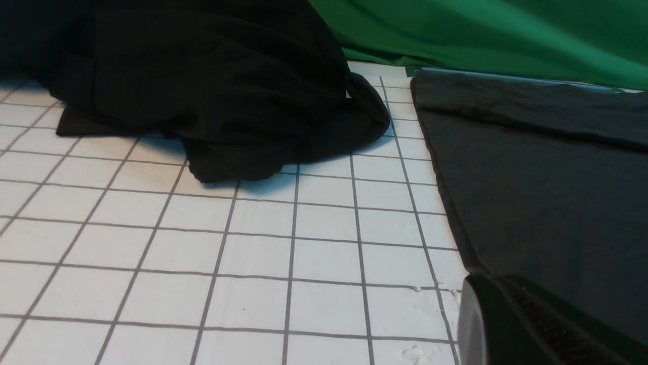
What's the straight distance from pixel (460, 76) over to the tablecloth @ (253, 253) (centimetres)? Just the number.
41.9
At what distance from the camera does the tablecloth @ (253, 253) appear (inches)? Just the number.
12.2
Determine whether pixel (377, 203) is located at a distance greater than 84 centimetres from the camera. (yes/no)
No.
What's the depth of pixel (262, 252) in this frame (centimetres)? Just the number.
31.2
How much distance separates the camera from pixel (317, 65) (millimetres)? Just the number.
433
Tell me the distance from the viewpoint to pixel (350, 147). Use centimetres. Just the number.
42.6
